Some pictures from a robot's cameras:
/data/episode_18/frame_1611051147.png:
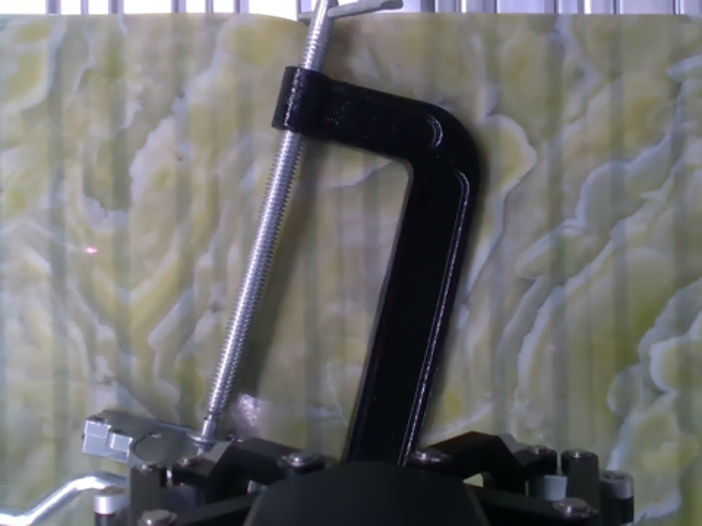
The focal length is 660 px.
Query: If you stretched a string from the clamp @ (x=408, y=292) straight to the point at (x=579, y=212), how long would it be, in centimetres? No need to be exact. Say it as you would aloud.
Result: Twelve centimetres
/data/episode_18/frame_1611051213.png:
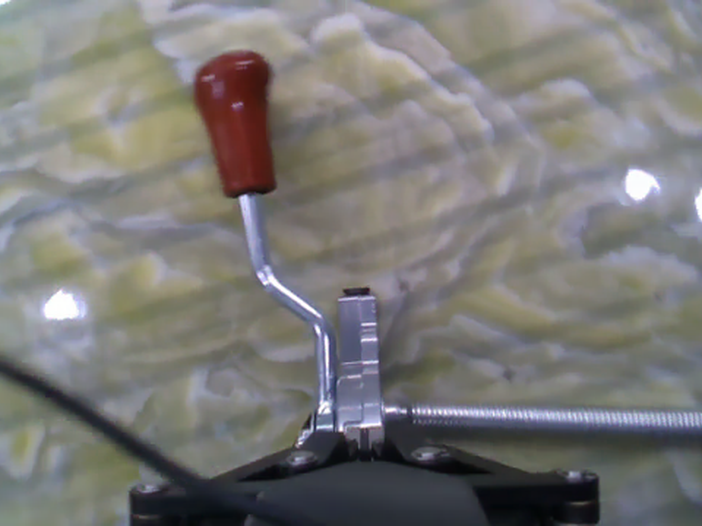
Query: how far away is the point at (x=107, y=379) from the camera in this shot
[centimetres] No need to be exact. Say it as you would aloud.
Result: Forty-one centimetres
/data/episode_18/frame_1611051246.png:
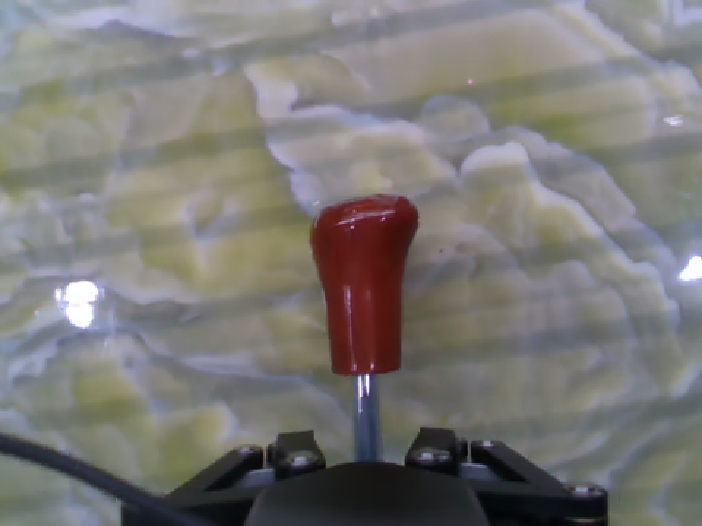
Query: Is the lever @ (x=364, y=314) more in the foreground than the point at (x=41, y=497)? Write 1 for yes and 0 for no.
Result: 1
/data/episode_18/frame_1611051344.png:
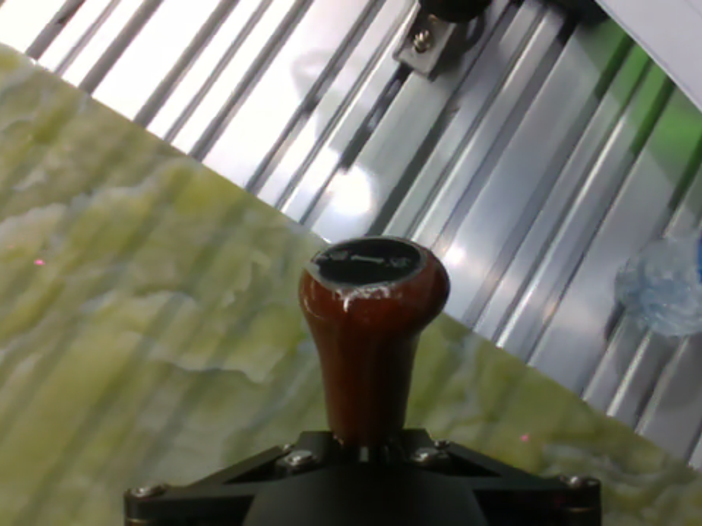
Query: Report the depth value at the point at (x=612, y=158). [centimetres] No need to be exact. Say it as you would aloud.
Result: Forty-four centimetres
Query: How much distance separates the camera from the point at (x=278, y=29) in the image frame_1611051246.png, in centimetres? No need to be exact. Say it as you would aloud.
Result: Thirty-two centimetres
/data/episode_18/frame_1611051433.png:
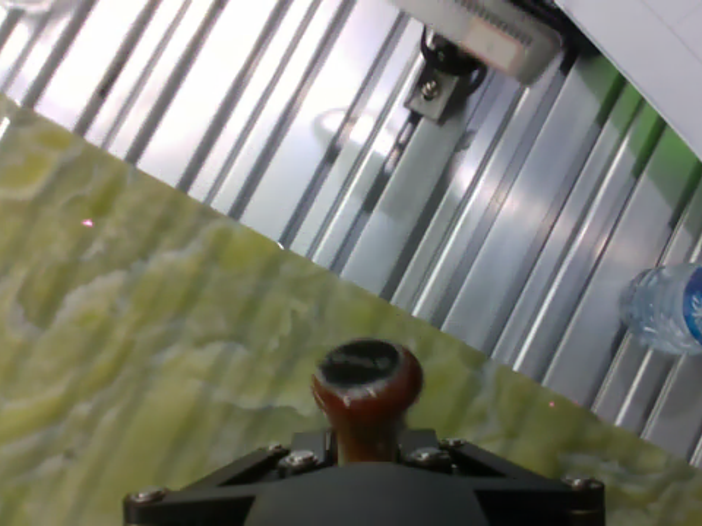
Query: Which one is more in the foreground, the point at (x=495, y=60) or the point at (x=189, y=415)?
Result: The point at (x=495, y=60)
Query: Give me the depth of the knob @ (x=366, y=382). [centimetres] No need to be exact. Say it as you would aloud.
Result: Twenty-six centimetres
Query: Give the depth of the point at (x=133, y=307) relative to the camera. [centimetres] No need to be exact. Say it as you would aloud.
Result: Forty-five centimetres
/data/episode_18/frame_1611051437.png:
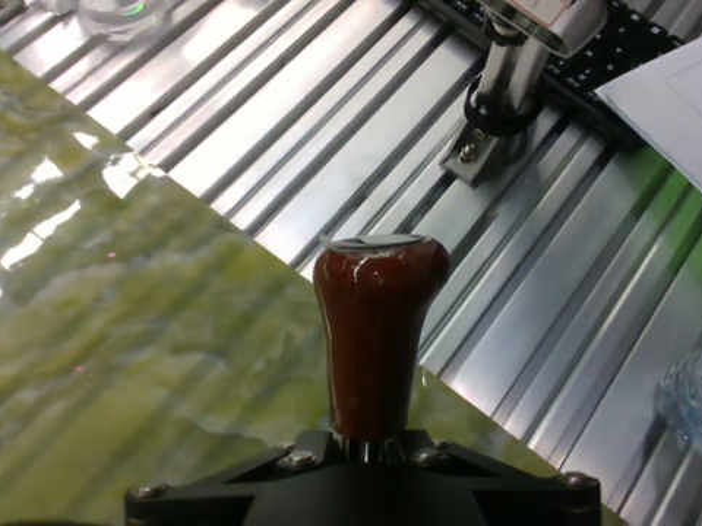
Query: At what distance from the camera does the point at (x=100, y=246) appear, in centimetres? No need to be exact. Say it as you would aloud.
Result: Forty-four centimetres
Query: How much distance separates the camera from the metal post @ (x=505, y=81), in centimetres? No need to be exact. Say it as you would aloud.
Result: Forty-one centimetres
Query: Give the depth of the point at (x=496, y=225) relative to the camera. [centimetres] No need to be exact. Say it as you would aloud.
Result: Forty-five centimetres
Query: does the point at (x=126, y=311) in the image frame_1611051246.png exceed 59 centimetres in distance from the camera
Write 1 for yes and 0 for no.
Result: 0
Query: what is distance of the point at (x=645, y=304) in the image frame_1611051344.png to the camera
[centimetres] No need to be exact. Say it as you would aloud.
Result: Thirty-nine centimetres
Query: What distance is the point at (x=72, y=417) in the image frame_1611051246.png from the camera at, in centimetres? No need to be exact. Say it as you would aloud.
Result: Thirty-three centimetres
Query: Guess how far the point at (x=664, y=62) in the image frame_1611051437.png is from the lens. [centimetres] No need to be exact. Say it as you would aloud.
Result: Forty-seven centimetres
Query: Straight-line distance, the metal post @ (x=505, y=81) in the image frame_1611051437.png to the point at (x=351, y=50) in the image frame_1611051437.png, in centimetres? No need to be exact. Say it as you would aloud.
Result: Fifteen centimetres
